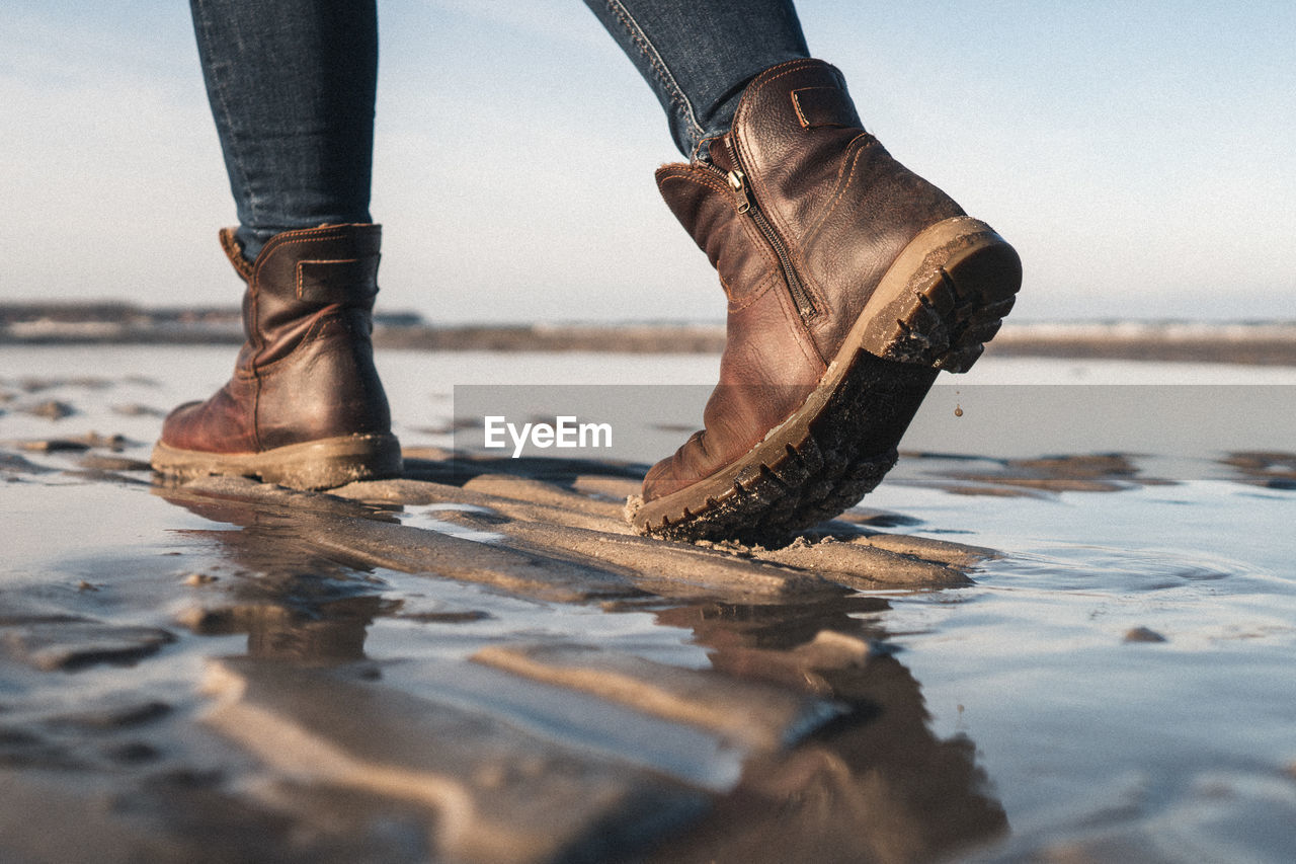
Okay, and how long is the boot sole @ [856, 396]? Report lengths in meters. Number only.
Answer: 0.261
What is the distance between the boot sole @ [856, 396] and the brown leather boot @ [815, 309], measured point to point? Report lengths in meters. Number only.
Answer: 0.062
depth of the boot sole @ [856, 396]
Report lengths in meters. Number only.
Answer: 0.795
